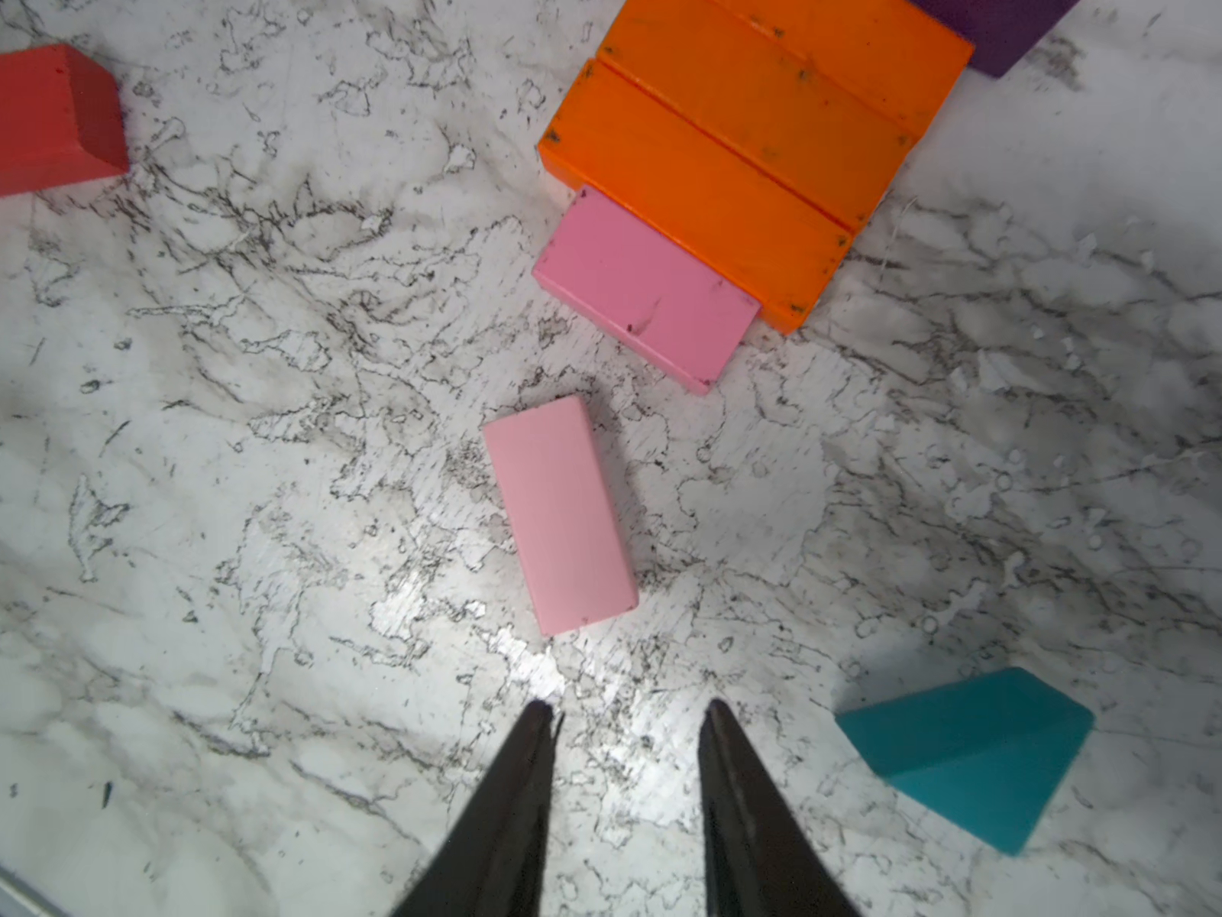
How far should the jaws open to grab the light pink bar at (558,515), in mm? 30 millimetres
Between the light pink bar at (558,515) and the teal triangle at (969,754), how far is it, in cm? 12.1 centimetres
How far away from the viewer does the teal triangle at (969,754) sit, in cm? 13.1 centimetres
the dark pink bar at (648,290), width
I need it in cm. 3.0 centimetres
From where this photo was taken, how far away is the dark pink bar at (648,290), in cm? 14.5 centimetres
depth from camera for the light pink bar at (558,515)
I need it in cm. 14.7 centimetres
